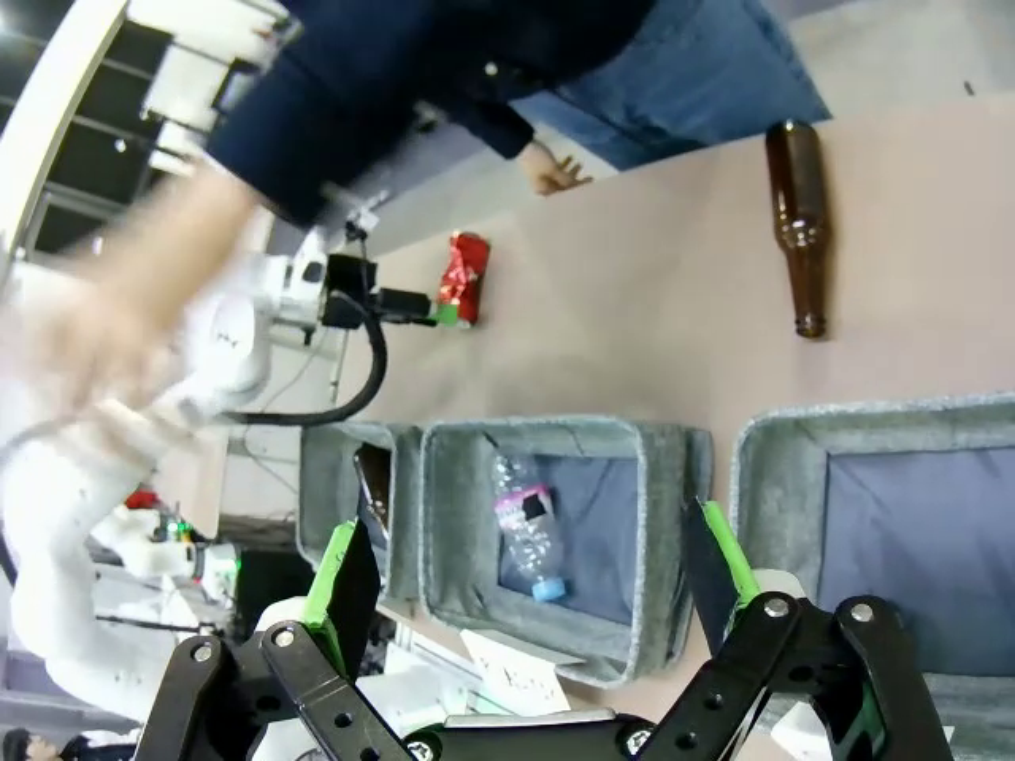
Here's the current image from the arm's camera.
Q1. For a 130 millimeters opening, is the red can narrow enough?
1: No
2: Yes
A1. 2

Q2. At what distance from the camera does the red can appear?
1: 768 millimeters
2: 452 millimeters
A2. 1

